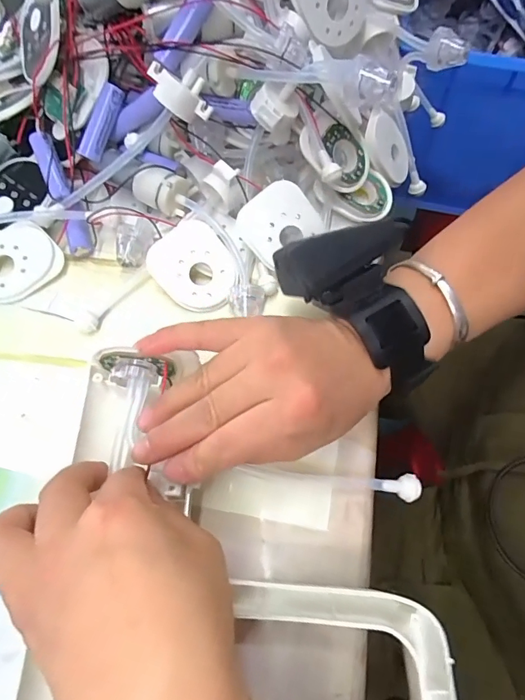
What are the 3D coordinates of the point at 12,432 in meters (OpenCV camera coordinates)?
(-0.143, 0.047, 0.264)

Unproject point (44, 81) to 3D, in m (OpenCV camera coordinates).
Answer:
(-0.142, -0.176, 0.296)

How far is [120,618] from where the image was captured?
5.84 inches

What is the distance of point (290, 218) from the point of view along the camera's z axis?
0.934 feet

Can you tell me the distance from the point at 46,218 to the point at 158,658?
0.880 feet

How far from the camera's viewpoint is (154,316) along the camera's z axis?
0.29 metres

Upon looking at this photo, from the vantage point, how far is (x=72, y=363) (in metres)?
0.28

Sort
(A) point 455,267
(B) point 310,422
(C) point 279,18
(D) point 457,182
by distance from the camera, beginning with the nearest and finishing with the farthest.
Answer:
(B) point 310,422, (A) point 455,267, (C) point 279,18, (D) point 457,182

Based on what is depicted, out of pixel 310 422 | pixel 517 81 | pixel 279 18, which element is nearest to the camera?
pixel 310 422

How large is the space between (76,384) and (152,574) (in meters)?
0.15

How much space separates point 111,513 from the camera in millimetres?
162

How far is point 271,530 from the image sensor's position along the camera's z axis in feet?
0.78

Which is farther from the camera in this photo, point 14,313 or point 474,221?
point 14,313

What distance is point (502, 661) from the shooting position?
0.32 metres

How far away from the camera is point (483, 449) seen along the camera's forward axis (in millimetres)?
329

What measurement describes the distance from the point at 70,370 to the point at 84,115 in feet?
0.57

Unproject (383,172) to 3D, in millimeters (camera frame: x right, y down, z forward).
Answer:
(92, -133, 329)

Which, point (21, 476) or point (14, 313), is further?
point (14, 313)

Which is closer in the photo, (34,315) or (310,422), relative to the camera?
(310,422)

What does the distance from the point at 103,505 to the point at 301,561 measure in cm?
11.7

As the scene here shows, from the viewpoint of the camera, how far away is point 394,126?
0.34 metres

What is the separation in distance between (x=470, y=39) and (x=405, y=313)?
555mm

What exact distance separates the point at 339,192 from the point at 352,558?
0.23 m
